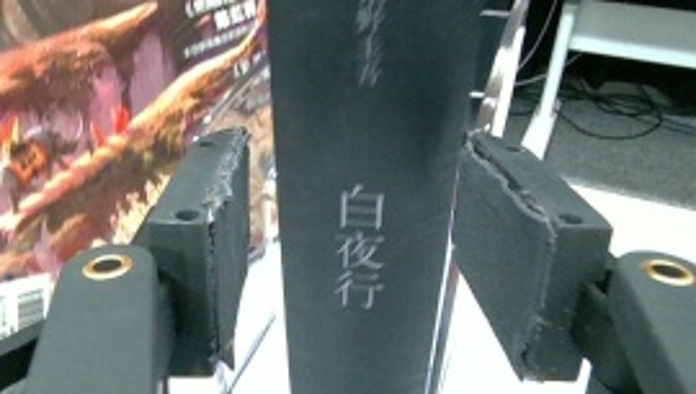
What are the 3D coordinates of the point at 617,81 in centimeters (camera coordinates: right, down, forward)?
(91.9, -40.1, 196.3)

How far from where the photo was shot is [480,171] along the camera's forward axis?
9.0 cm

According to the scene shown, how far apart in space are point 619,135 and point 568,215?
190.8cm

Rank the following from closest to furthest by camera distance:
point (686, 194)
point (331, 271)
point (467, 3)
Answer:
point (467, 3)
point (331, 271)
point (686, 194)

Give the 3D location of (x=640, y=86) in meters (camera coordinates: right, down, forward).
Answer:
(0.987, -0.379, 1.946)

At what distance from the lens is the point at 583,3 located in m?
1.590

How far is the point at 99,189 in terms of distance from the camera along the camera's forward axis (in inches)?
8.34

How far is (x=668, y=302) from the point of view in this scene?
65mm

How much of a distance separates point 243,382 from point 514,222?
18.2 centimetres

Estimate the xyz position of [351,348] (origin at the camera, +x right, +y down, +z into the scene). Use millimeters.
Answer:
(0, 32, 122)

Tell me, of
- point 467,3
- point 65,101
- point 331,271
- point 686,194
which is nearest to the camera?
point 467,3

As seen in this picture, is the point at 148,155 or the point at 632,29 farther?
the point at 632,29

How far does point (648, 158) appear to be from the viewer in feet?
5.535

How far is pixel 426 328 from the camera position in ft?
0.396

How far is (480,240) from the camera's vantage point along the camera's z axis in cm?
9.1

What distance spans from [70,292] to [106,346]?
12 mm

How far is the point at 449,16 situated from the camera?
0.081 metres

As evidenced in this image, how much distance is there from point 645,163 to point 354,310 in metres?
1.770

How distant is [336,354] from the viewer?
0.408 feet

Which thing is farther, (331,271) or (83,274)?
(331,271)

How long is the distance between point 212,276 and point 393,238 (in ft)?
0.121

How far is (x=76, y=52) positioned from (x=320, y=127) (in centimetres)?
14.6
